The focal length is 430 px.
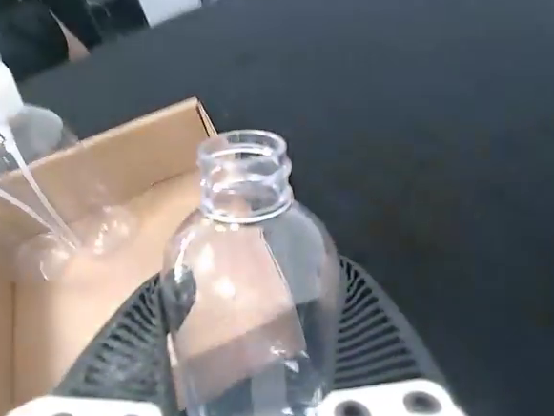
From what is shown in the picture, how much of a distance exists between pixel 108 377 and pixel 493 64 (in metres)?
0.297

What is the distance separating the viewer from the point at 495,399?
0.606 feet

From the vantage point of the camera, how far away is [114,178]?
0.256 metres

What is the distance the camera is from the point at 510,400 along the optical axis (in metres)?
0.183

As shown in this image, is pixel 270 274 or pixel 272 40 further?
pixel 272 40

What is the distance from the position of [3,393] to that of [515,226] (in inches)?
10.36

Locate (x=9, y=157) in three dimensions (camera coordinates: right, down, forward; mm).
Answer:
(-134, -25, 214)

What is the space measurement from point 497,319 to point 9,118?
240mm

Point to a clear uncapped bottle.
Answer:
(247, 291)

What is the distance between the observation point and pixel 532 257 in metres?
0.214

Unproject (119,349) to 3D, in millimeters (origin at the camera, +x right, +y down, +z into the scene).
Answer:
(-33, 30, 92)

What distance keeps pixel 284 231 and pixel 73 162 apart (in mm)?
171

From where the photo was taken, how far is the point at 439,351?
199 mm

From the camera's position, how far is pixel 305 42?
13.26 inches

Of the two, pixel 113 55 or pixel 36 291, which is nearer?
pixel 36 291

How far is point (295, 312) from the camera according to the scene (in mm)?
101

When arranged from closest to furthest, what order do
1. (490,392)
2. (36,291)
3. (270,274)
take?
(270,274)
(490,392)
(36,291)

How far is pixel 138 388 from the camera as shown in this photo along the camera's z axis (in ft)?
0.276
